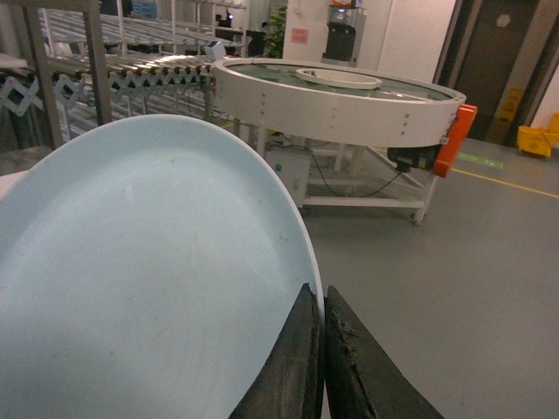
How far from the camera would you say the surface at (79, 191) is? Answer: 15.8 centimeters.
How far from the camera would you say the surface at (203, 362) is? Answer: 11.8 centimeters.
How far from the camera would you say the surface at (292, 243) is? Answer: 11.4 centimeters.
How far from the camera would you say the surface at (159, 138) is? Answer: 14.6 centimeters.
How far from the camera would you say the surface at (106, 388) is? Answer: 12.4 centimeters.
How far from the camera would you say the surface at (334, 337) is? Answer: 7.9 centimeters.
